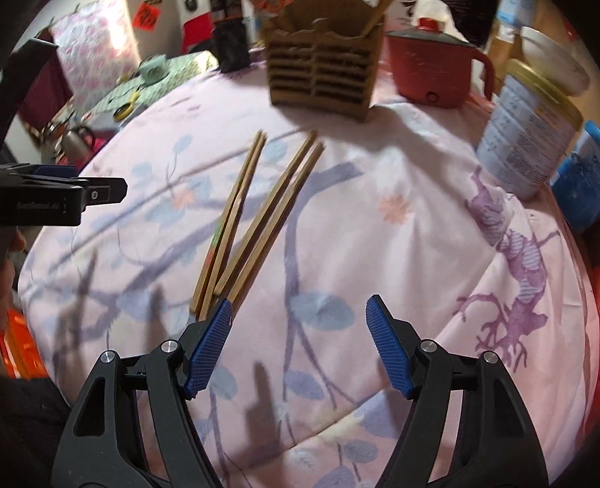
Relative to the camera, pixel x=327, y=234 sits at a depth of 18.2 cm.
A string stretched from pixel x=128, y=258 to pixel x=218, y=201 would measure 10.4 cm.
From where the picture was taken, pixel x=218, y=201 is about 20.1 cm away.
